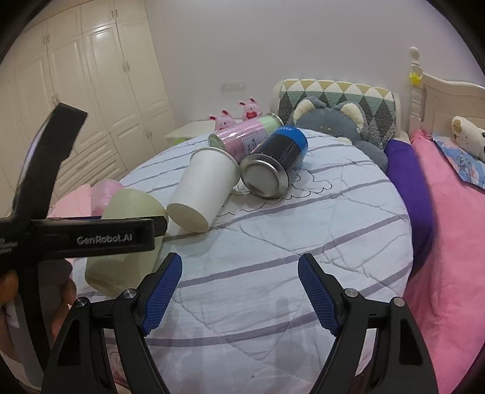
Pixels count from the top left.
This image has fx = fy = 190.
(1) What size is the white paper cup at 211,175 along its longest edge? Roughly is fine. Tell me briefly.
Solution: I'd say 102 millimetres.
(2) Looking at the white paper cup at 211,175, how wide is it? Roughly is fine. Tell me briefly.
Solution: It's about 56 millimetres across.
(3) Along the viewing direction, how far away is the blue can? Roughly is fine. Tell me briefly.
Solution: About 201 millimetres from the camera.
